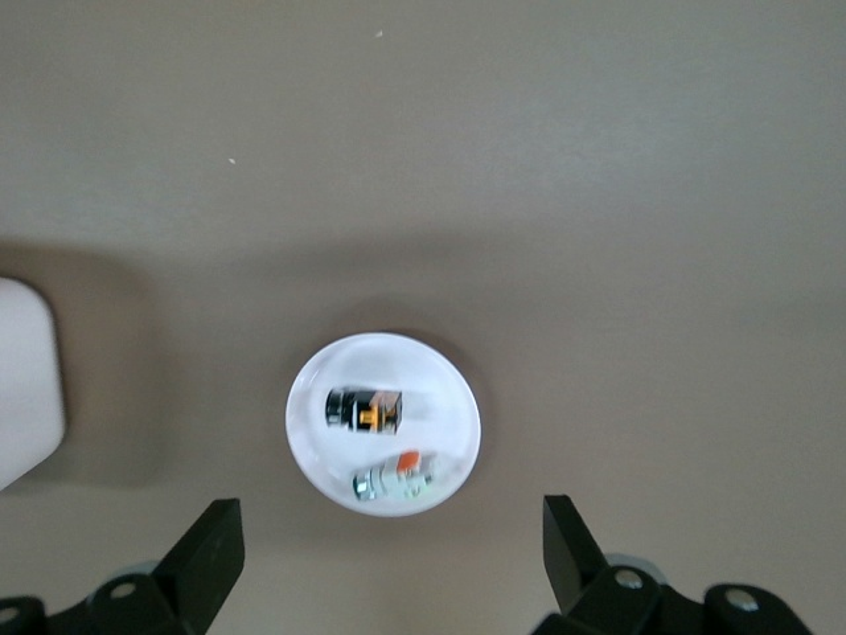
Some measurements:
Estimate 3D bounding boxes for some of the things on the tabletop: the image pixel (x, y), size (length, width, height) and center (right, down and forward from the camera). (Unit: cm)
- white round plate: [440, 413], [18.1, 17.6, 1.8], [-3.9, 10.3, 48.8] cm

